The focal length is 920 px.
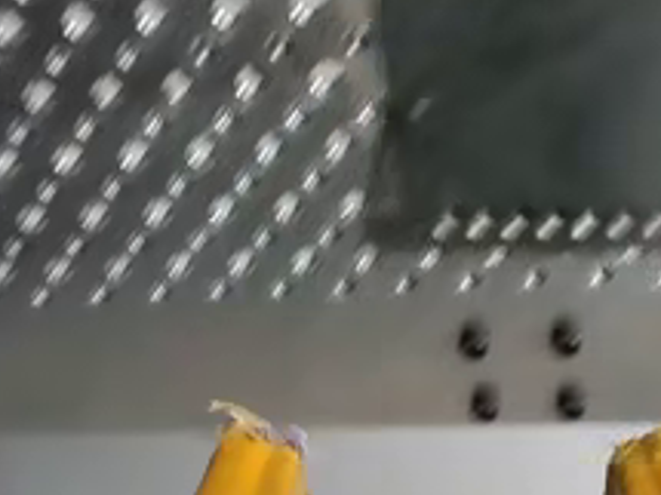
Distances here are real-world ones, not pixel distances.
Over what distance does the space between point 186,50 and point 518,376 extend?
145 mm

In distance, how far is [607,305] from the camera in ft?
0.906

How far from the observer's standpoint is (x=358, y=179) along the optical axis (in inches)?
10.45

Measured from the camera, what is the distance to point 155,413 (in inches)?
13.52

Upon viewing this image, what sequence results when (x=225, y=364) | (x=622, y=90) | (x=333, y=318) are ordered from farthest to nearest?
(x=225, y=364) > (x=333, y=318) > (x=622, y=90)

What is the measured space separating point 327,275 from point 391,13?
8.7 cm

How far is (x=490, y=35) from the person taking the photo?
9.14 inches

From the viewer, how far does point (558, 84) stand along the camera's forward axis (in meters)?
0.236

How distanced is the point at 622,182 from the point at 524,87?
0.040 metres

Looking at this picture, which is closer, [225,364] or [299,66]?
[299,66]

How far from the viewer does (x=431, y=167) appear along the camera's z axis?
0.848 feet

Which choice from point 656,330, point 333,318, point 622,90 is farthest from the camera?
point 333,318

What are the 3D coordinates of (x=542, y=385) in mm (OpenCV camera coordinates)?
(71, 46, 301)

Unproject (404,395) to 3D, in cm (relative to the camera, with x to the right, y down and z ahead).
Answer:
(2.5, 5.1, 31.6)

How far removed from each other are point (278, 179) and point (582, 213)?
8.7 centimetres

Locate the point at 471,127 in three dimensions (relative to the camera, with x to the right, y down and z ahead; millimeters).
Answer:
(38, -32, 249)

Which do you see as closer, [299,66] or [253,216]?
[299,66]

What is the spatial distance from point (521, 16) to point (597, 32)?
19mm

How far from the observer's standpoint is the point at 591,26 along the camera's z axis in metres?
0.225

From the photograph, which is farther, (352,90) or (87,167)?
(87,167)

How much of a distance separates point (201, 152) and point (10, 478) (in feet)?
2.095

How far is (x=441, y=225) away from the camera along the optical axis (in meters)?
0.270

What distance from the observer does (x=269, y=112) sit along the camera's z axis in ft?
0.845
